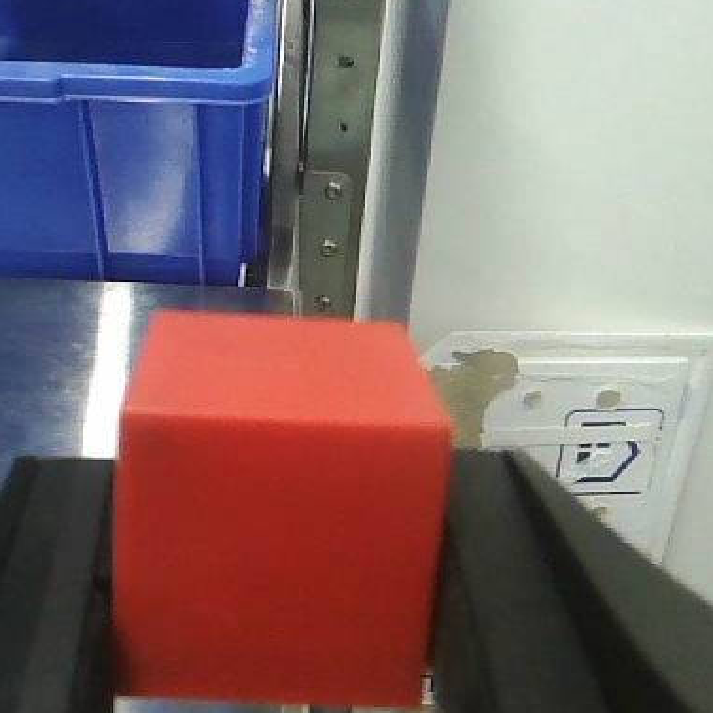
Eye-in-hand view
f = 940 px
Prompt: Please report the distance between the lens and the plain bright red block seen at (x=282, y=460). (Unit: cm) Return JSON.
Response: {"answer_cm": 9.1}

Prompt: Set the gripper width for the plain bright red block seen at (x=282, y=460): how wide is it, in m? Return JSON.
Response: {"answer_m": 0.033}

